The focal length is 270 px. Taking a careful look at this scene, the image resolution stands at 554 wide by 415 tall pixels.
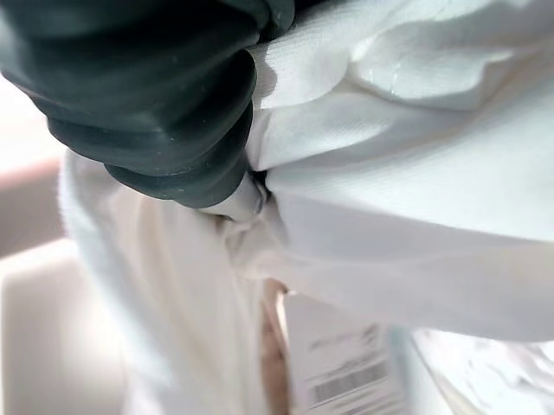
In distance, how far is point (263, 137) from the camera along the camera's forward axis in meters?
0.080

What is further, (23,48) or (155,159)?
(155,159)

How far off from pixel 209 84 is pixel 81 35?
0.080 feet

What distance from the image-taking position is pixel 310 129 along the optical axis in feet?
0.242

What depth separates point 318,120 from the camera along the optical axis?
2.85 inches

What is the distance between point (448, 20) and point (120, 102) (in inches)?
2.95

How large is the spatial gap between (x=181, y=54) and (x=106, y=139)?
28 millimetres

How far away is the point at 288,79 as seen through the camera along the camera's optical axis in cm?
6.4

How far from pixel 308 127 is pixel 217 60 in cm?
3.0

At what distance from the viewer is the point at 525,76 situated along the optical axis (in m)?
0.068

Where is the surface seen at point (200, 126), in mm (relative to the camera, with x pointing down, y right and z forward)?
(-22, -15, 63)

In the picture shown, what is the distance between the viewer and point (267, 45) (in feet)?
0.201

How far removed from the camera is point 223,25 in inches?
2.00

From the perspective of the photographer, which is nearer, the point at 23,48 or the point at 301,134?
the point at 23,48

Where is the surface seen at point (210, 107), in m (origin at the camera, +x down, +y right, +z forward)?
(-0.026, -0.013, 0.062)

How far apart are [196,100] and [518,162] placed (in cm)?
8.4

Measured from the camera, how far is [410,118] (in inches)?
2.69

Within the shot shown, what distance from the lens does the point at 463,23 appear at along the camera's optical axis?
0.207 ft

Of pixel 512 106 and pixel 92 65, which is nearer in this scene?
pixel 92 65

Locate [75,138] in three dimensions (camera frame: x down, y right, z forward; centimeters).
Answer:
(-1.9, -4.4, 6.3)

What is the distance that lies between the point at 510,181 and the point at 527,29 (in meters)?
0.037
